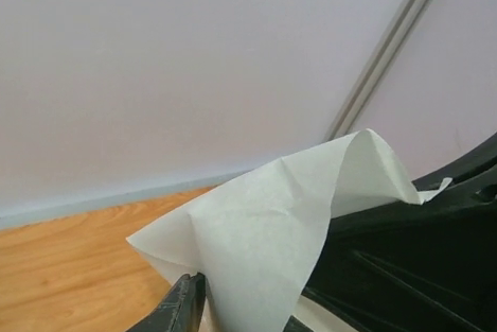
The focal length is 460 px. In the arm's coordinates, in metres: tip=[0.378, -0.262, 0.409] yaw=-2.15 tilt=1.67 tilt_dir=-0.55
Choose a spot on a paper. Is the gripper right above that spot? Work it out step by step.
Paper: pixel (244, 234)
Where the gripper would land: (221, 285)
Gap right in the picture ≈ -0.001 m
Gap up in the picture ≈ -0.004 m
Picture right, in the arm's axes = (cos(yaw), sin(yaw)) = (cos(-2.15), sin(-2.15)) = (-0.547, -0.837)
Picture up, in the arm's axes = (-sin(yaw), cos(yaw)) = (0.837, -0.547)
Move = gap right × picture right + gap up × picture up = -0.001 × (-0.547, -0.837) + (-0.004) × (0.837, -0.547) = (-0.003, 0.003) m
Goal = tip + move = (0.378, -0.262) + (-0.003, 0.003) = (0.375, -0.259) m
Distance to move = √((-0.003)² + 0.003²) = 0.004 m
Lined up (within 0.02 m)? 0.004 < 0.02, so yes
